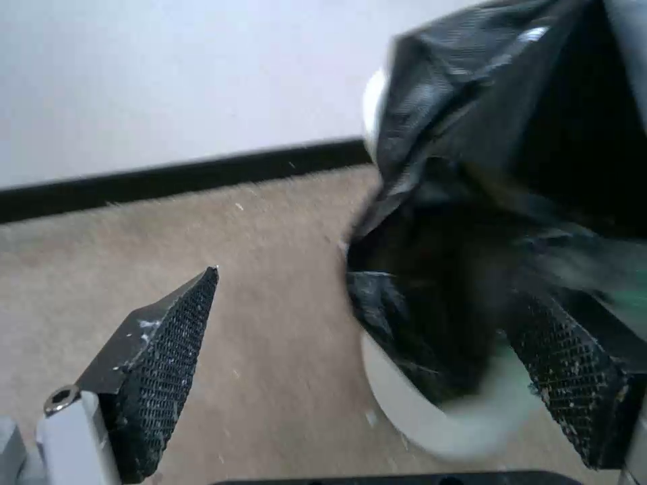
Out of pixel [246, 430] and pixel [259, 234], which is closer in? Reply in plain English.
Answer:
The nearer one is pixel [246, 430].
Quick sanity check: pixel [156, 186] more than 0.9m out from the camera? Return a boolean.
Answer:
False
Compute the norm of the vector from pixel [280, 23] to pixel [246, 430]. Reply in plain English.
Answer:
Approximately 0.456m.
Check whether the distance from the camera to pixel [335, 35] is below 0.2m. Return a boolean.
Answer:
False
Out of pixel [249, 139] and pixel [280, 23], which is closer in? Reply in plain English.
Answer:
Going with pixel [280, 23].
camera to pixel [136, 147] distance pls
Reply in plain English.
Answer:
That's 0.572m.
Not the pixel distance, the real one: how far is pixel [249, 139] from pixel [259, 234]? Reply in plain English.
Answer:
Looks like 0.142m.
